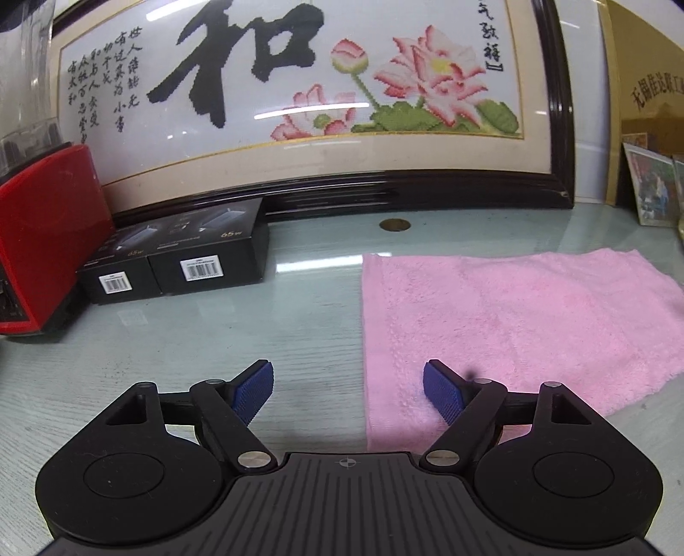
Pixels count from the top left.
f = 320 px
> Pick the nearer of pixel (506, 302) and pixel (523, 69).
Pixel (506, 302).
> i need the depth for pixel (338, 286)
274 millimeters.
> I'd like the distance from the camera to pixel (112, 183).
358 millimeters.
